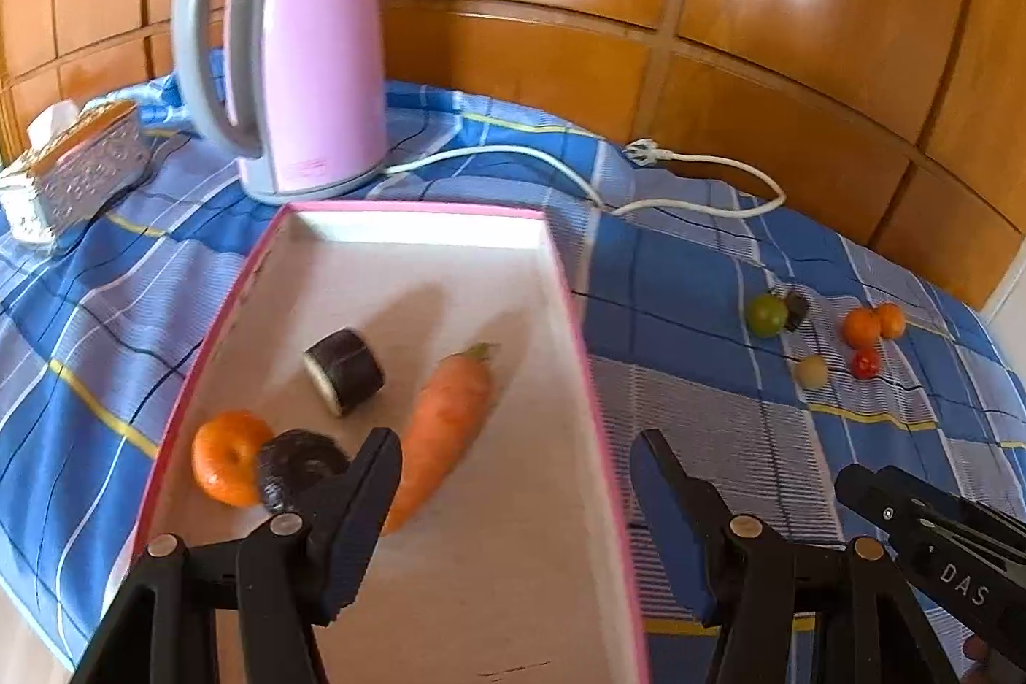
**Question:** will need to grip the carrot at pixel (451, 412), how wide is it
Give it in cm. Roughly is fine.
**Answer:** 3 centimetres.

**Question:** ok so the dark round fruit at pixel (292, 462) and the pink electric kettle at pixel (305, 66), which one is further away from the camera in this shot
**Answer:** The pink electric kettle.

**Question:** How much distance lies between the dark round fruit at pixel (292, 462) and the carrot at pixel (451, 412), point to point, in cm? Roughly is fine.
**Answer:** 7 centimetres.

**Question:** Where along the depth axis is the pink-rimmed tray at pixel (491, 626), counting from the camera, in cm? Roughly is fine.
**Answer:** 14 centimetres.

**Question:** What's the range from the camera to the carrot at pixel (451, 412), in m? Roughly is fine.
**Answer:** 0.18 metres.

